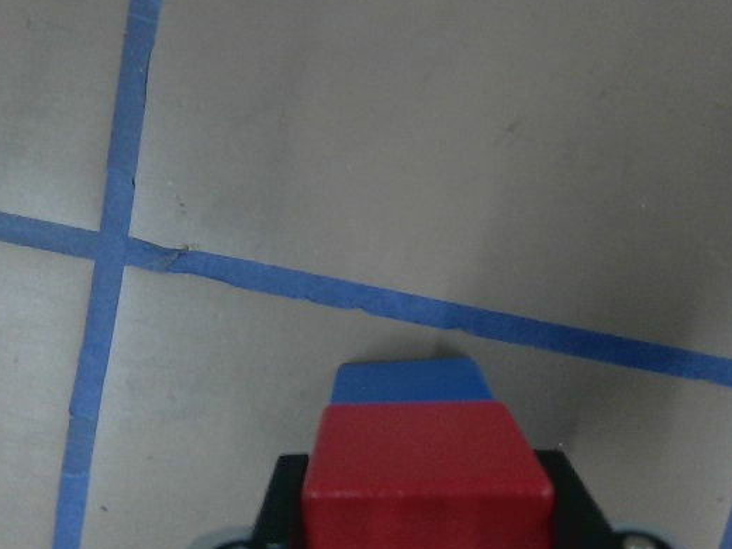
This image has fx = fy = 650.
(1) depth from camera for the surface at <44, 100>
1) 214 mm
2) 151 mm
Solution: 1) 214 mm
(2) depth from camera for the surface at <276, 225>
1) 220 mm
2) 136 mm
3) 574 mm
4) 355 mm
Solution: 1) 220 mm
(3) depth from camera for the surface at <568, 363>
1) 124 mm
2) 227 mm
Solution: 2) 227 mm
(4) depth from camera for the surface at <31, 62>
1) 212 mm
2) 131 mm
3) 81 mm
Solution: 1) 212 mm
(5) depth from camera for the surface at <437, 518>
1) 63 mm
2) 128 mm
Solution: 2) 128 mm
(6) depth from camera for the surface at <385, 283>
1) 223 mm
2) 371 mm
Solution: 1) 223 mm
